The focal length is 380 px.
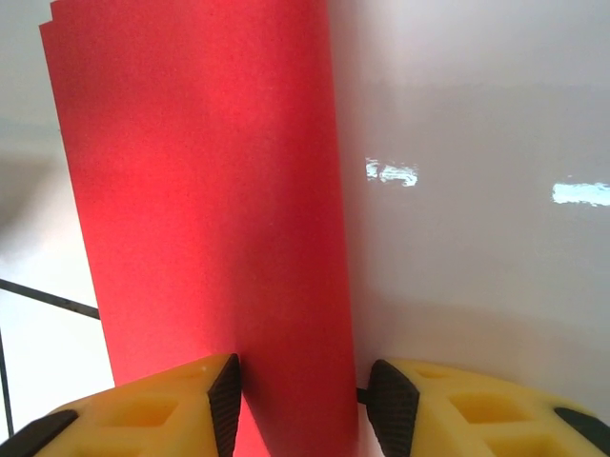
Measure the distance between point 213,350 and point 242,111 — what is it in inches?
2.30

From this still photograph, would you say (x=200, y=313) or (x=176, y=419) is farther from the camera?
(x=200, y=313)

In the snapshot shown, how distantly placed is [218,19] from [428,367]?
0.269 feet

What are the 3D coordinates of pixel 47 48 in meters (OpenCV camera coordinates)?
(-0.068, -0.048, 0.098)

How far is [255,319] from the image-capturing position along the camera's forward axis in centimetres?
8.4

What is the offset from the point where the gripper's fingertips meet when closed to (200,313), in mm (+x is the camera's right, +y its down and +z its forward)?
(-28, -14, 1)

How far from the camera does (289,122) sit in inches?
2.79

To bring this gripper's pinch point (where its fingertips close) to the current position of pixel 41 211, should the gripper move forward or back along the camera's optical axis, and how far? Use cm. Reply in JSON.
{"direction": "forward", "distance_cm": 2.6}

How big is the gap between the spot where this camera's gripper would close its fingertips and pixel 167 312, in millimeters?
41

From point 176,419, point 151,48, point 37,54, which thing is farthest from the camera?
point 37,54

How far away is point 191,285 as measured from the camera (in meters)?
0.094

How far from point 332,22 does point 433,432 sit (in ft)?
0.257

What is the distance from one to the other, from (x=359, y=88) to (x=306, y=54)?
0.044 feet

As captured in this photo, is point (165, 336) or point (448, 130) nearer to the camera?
point (448, 130)

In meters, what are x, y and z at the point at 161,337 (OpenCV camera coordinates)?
(-0.039, 0.029, 0.103)

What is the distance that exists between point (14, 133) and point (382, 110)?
0.114 metres

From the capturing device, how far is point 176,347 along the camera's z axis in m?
0.101

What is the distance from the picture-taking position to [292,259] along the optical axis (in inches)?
3.01

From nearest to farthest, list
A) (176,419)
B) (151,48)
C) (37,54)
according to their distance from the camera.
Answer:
(176,419) → (151,48) → (37,54)

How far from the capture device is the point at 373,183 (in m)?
0.079

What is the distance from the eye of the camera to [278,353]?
83mm

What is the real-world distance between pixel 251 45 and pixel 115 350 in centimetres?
9.6

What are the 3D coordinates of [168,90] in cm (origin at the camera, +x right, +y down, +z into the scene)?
(-3.0, -3.2, 8.4)

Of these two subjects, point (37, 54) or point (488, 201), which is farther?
point (37, 54)

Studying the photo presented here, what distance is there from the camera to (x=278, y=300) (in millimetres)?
80

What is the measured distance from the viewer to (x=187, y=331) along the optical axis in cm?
9.8

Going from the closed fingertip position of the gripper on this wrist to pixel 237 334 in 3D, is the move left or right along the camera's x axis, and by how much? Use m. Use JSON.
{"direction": "left", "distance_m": 0.018}
